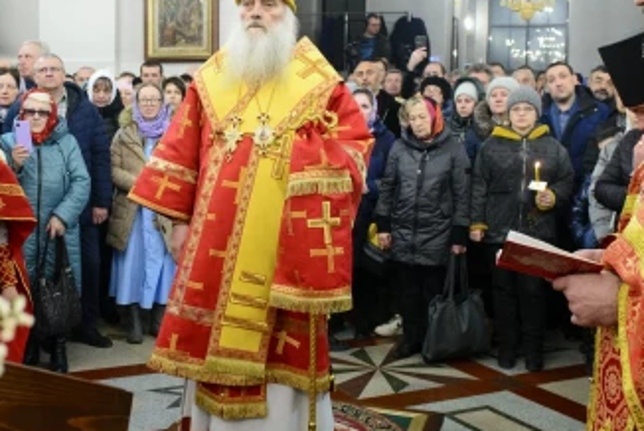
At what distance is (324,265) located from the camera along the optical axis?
12.1 feet

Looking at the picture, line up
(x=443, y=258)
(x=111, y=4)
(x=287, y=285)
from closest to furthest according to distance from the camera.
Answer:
(x=287, y=285) → (x=443, y=258) → (x=111, y=4)

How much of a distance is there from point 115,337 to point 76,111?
1596 mm

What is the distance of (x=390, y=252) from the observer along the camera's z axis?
6837 mm

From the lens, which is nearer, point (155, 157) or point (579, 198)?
point (155, 157)

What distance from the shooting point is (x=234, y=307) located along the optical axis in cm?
376

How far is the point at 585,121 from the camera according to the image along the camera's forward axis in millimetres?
7467

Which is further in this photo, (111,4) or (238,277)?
(111,4)

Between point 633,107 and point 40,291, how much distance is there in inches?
148

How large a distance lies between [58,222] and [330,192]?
2703mm

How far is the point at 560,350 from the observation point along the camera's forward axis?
7258mm

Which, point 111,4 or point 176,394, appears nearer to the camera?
point 176,394

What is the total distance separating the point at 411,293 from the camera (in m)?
6.86

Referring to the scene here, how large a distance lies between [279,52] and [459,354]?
3.30 meters

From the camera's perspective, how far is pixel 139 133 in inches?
280

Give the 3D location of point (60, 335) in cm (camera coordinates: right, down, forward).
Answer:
(-151, 69, 591)

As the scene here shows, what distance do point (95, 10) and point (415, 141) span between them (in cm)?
577

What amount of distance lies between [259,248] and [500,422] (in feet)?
7.24

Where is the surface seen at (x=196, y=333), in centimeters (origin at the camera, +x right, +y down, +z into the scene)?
(-46, 43, 379)

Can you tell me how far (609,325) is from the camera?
2.30m

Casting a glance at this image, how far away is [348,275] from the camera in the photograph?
3736mm

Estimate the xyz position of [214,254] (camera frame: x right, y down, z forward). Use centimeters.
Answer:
(-39, 14, 381)

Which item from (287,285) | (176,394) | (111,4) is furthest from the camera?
(111,4)
